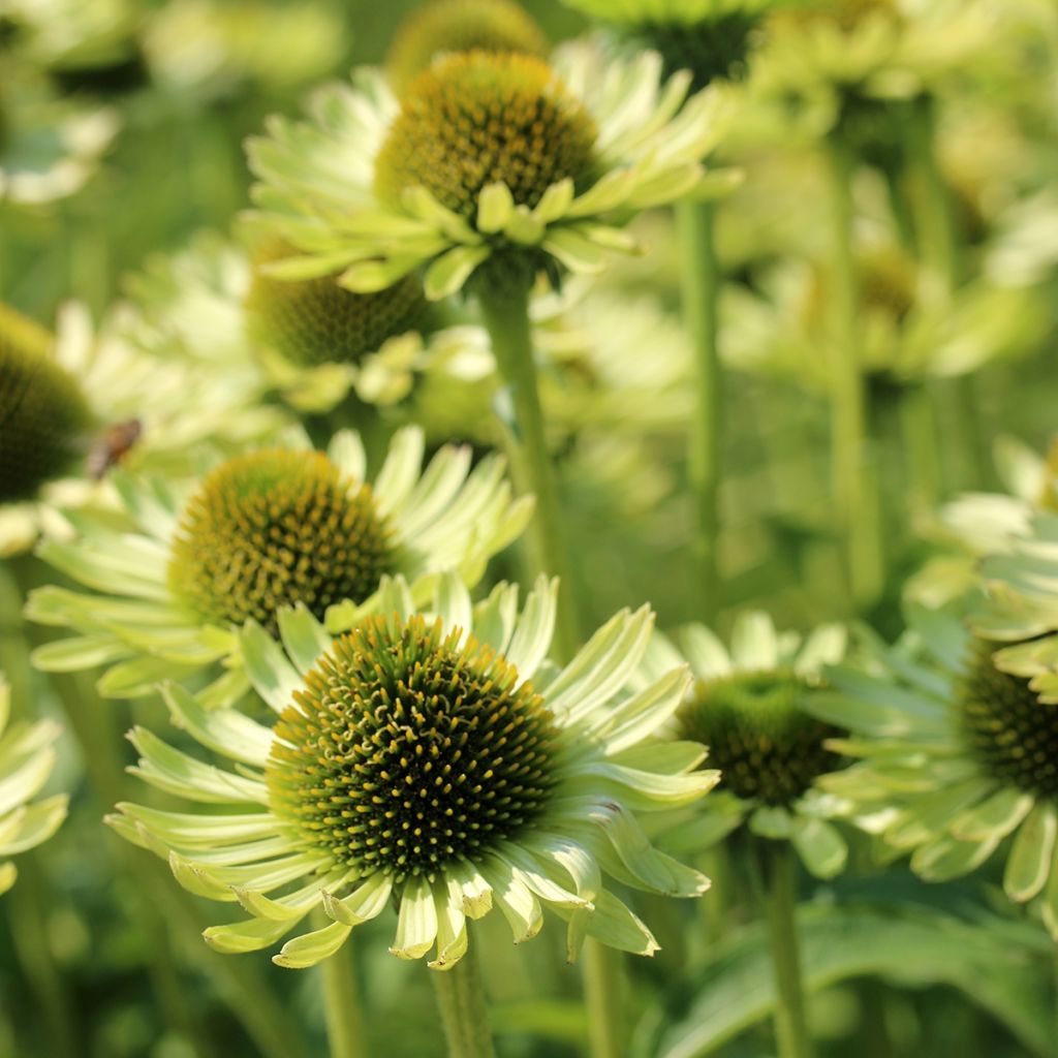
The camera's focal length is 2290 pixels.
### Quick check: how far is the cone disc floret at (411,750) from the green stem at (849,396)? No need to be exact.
0.19 m

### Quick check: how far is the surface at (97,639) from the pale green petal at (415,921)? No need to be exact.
0.08 m

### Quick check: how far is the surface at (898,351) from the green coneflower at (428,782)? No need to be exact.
0.23 m

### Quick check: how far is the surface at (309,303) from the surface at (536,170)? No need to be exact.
0.07 m

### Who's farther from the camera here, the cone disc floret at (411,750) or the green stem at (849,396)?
the green stem

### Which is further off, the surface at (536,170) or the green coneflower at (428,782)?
the surface at (536,170)

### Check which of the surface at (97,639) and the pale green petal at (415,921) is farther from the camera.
the surface at (97,639)

